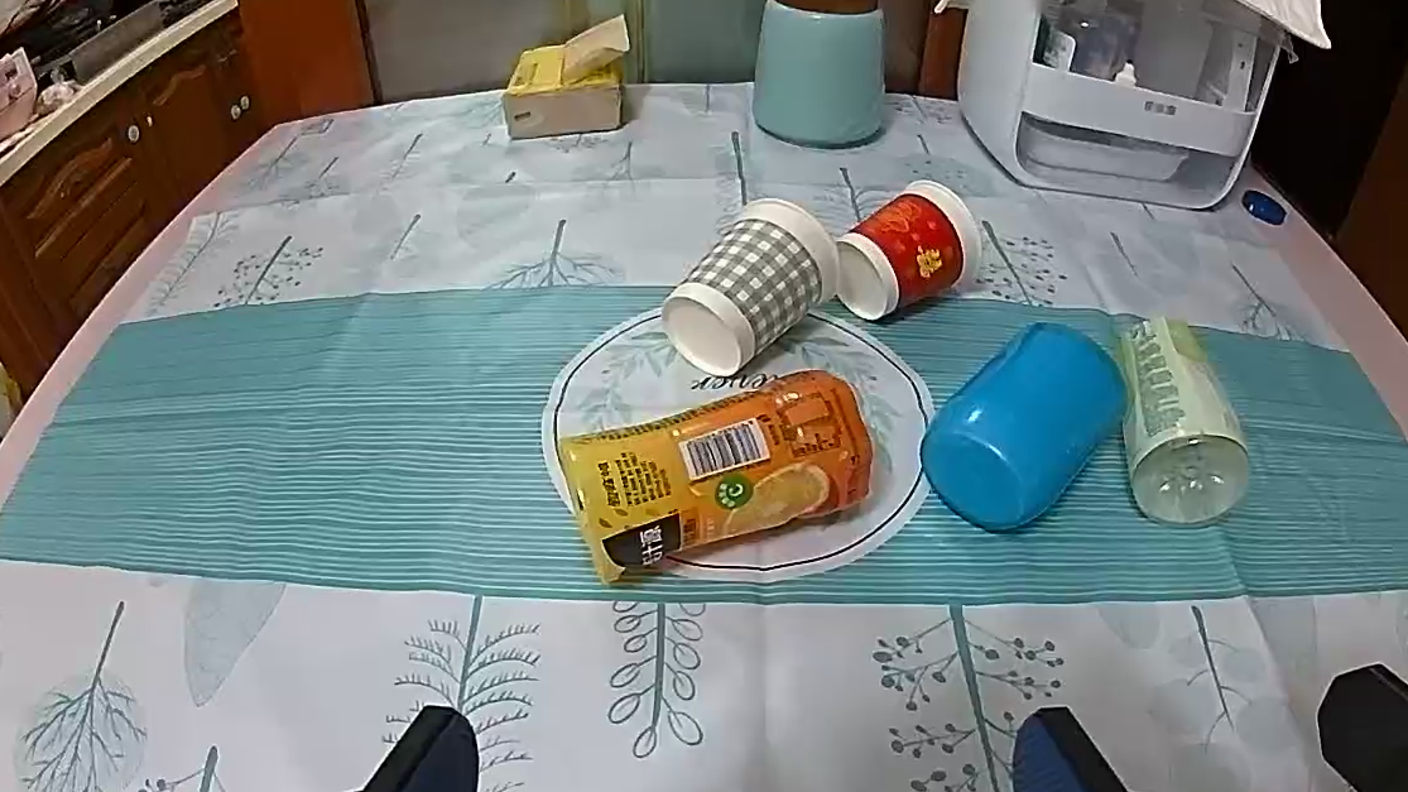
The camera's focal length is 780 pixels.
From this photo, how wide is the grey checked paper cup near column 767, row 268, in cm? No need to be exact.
6 cm
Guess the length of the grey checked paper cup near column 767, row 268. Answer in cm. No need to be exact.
11 cm
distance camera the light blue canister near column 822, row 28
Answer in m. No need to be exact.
0.53 m
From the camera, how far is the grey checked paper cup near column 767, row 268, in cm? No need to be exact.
39 cm
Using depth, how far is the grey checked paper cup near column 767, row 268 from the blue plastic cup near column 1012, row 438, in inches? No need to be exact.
6 in
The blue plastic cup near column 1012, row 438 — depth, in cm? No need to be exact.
33 cm
